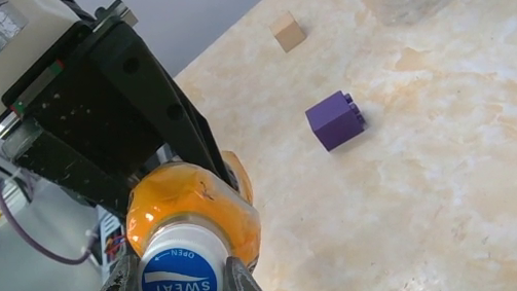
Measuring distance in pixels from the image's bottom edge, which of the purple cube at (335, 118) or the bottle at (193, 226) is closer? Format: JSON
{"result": "the bottle"}
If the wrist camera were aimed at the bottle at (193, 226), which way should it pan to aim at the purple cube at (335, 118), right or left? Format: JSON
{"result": "right"}
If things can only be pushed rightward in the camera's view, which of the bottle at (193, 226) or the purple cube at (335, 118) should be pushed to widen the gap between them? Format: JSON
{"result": "the purple cube"}
